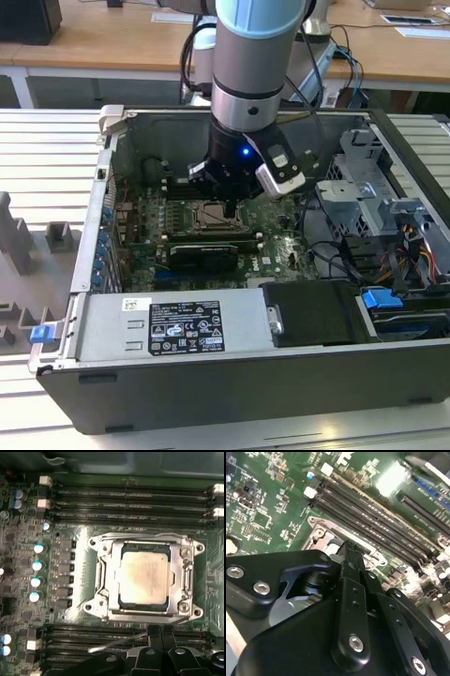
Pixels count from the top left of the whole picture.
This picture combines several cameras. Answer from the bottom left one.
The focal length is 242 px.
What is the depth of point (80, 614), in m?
0.207
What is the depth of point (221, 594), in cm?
20.9
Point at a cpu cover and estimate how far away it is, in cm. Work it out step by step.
Location: (178, 571)
Opposite edges: (139, 623), (142, 533)
Size in the image = √((142 - 139)² + (623 - 533)²) = 90 px
Actual size ≈ 7.6 cm
Depth = focal length × actual size / size in the image = 242 × 7.6 / 90 = 20.4 cm
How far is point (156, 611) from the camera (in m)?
0.201
